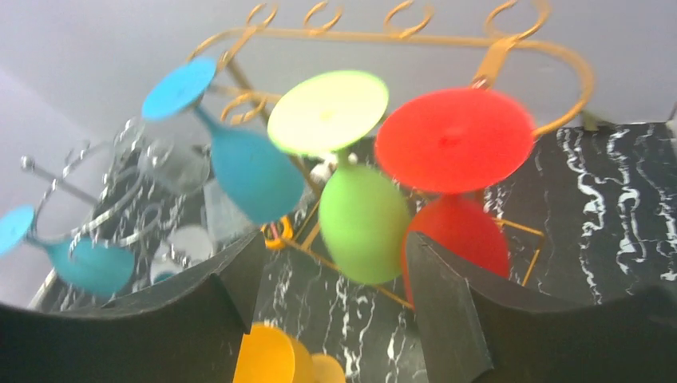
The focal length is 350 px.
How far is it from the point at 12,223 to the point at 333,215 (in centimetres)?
47.9

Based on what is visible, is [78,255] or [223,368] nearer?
[223,368]

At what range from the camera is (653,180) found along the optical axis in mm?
451

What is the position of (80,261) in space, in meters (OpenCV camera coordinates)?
(-0.383, 0.098, 0.506)

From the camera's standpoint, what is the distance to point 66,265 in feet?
1.645

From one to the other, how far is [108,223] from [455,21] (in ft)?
2.678

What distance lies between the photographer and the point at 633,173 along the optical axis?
465 millimetres

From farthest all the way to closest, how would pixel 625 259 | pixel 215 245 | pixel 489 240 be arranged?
pixel 215 245, pixel 625 259, pixel 489 240

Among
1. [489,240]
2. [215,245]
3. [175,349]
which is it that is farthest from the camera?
[215,245]

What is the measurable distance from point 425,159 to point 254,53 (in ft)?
1.571

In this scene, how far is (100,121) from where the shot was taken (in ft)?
2.763

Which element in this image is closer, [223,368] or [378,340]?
[223,368]

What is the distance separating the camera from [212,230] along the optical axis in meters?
0.640

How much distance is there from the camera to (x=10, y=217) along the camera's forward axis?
47.1 centimetres

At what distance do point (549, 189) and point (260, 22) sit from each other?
485 millimetres

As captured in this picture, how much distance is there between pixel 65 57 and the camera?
0.664 meters

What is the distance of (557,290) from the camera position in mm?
423

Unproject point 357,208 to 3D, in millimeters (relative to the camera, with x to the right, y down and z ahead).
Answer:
(13, 10, 256)

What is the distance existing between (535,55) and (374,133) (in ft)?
0.924

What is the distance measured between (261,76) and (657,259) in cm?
61.5

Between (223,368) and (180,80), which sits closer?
(223,368)

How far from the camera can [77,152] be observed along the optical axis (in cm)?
88.0

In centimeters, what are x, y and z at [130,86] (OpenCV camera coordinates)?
(-42.4, -22.1, 69.8)
